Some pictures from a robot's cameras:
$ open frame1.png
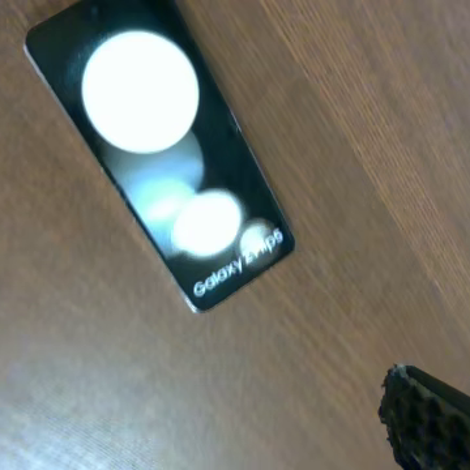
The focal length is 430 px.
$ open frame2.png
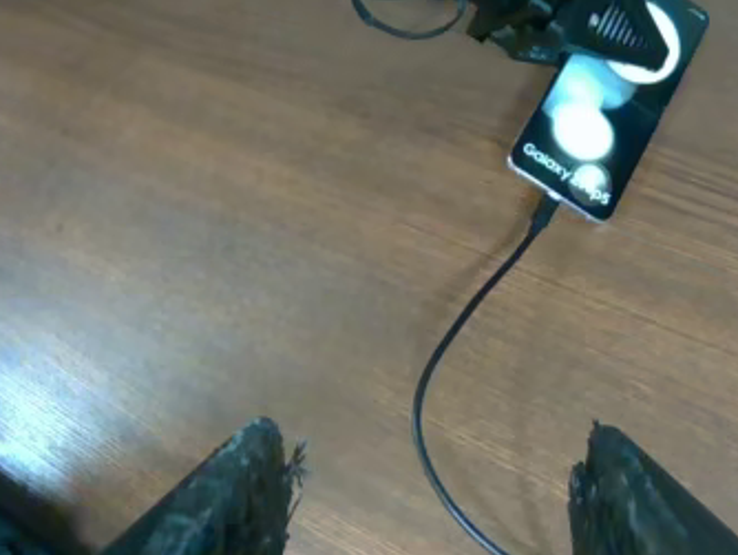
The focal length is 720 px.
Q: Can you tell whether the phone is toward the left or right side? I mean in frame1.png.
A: Left
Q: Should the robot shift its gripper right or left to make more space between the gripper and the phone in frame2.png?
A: Left
